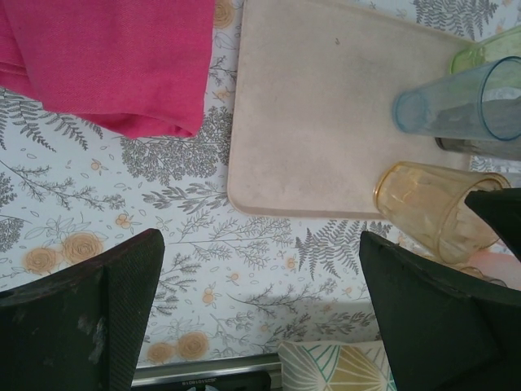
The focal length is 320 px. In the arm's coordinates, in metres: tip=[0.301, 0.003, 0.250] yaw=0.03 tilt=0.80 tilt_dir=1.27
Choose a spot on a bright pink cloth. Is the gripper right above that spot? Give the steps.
Bright pink cloth: pixel (107, 57)
Spot straight below the gripper: (197, 189)
Gap right in the picture ≈ -0.084 m
Gap up in the picture ≈ 0.127 m
Picture right, in the arm's axes = (cos(yaw), sin(yaw)) = (cos(0.03), sin(0.03)) = (1.000, 0.030)
Picture up, in the arm's axes = (-sin(yaw), cos(yaw)) = (-0.030, 1.000)
Move = gap right × picture right + gap up × picture up = -0.084 × (1.000, 0.030) + 0.127 × (-0.030, 1.000) = (-0.088, 0.124) m
Goal = tip + move = (0.301, 0.003) + (-0.088, 0.124) = (0.213, 0.127) m
Distance to move = √((-0.088)² + 0.124²) = 0.152 m
Lined up (within 0.02 m)? 0.152 ≥ 0.02, so no
